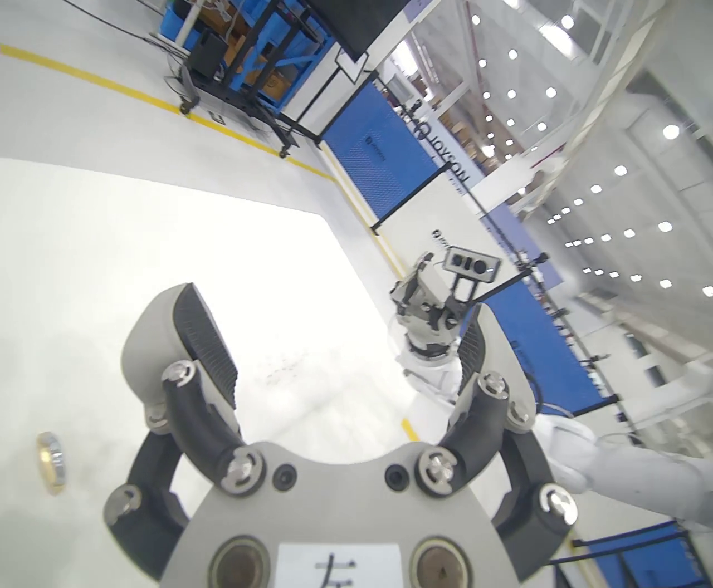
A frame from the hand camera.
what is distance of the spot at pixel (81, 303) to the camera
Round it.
I'd estimate 26 cm.
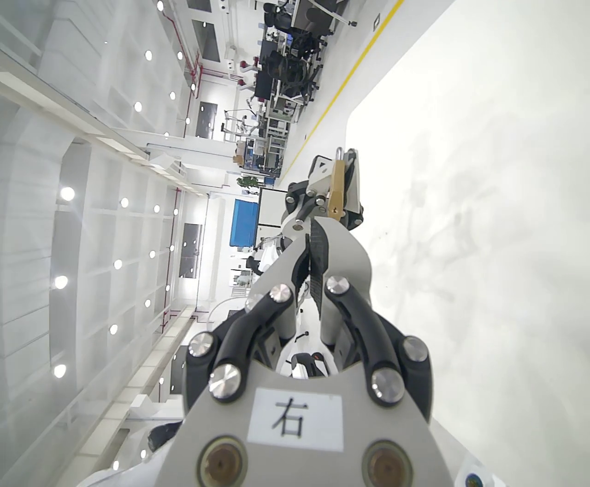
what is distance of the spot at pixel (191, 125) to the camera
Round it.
I'd estimate 667 cm.
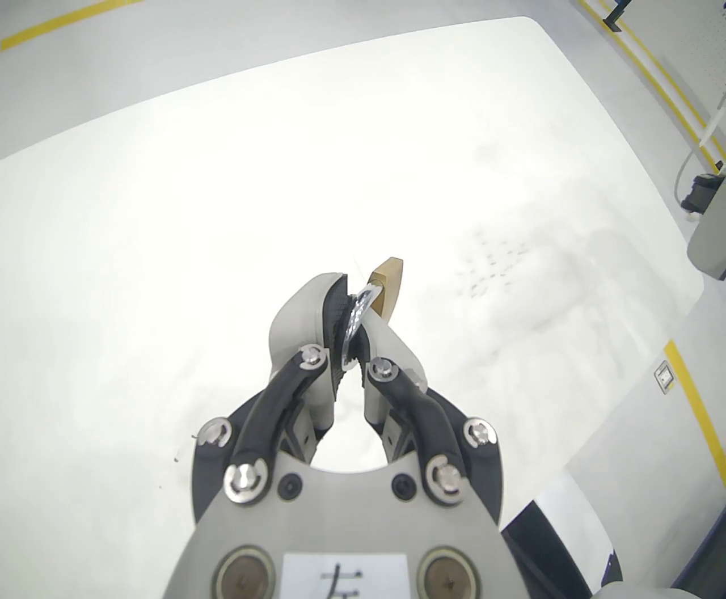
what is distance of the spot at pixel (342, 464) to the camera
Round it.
I'd estimate 26 cm.
